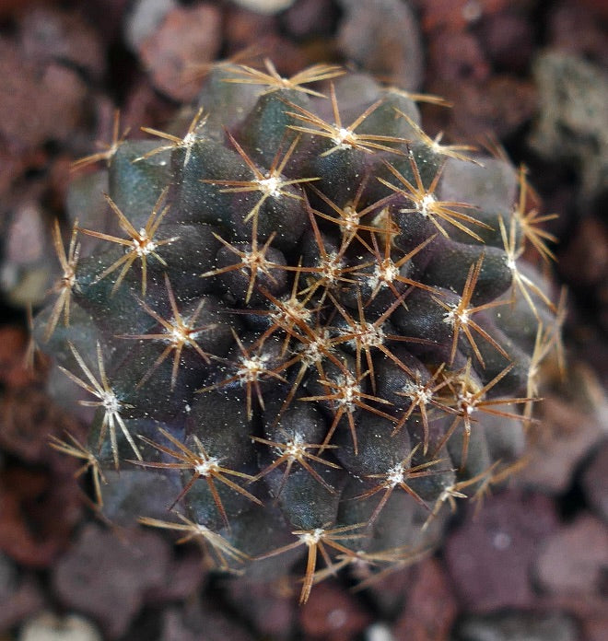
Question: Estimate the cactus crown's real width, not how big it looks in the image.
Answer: I'd estimate 4.3cm.

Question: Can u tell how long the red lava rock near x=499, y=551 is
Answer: It measures roughly 1.5cm.

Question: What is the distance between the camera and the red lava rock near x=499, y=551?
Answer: Roughly 12.0cm.

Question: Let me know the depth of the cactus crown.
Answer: The cactus crown sits about 8.3cm away.

